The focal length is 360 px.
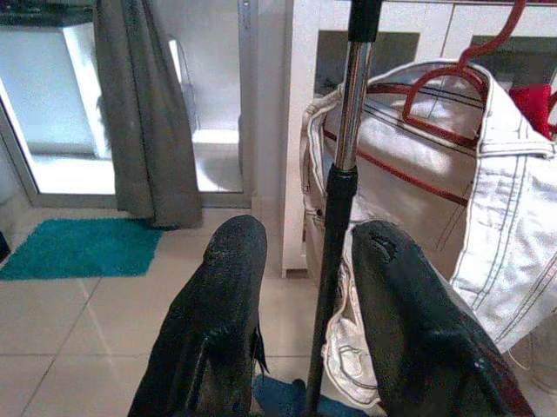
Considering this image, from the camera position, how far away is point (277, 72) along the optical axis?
3.715ft

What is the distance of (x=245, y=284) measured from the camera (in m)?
0.069

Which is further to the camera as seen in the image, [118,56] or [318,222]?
[118,56]

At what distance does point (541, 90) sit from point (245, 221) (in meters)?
0.401

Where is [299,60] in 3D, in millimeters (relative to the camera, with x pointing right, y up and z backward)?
(44, 357, -832)

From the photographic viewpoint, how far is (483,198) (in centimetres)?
29.1

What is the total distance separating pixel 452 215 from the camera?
1.122ft

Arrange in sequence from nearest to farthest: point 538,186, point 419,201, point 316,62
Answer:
point 538,186
point 419,201
point 316,62

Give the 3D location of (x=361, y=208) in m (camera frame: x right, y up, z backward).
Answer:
(0.096, 0.002, -0.423)

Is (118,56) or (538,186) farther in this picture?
(118,56)

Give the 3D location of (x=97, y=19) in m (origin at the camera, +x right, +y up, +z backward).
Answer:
(-0.517, 0.539, -0.981)

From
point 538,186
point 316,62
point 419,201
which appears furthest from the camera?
point 316,62

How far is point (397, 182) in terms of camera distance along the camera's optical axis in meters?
0.380

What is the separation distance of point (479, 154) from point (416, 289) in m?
0.268

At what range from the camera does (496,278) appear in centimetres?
28.0

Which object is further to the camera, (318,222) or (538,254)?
(318,222)

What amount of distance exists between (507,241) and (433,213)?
3.52 inches

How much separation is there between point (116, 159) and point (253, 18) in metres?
0.660

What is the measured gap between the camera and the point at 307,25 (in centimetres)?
78.9

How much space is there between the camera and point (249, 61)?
1.195 metres

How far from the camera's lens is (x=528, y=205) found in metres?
0.270

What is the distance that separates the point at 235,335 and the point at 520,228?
28.9 centimetres

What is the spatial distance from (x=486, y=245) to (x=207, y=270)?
11.00 inches
